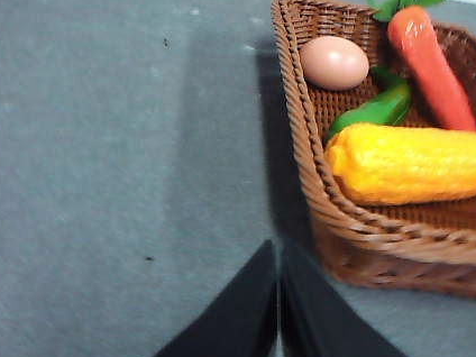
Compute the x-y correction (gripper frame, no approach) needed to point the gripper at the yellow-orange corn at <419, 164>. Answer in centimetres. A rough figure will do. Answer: 8 to the right and 5 down
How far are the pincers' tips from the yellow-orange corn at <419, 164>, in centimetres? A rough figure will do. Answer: 19
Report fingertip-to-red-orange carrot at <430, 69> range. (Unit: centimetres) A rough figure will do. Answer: 33
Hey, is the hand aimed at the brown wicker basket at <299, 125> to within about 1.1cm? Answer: no
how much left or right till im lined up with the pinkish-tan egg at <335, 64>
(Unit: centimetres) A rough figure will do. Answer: 4 to the right
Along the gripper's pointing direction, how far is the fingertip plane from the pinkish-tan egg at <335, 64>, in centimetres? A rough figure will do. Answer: 30
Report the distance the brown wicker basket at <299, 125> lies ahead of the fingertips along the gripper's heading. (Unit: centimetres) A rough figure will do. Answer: 15
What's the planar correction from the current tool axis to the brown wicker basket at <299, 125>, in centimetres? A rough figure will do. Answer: 1 to the right and 2 down
